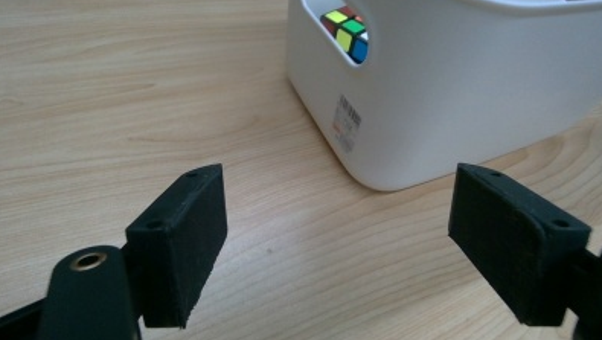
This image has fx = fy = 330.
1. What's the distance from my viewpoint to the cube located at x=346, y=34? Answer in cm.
approximately 26.1 cm
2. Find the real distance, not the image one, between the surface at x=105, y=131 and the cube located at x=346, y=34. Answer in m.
approximately 0.199 m
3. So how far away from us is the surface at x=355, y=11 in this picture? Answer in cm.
approximately 17.1 cm
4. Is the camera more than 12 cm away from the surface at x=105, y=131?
yep
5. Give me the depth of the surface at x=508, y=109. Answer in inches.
approximately 7.8 in
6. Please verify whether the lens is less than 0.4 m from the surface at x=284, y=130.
yep
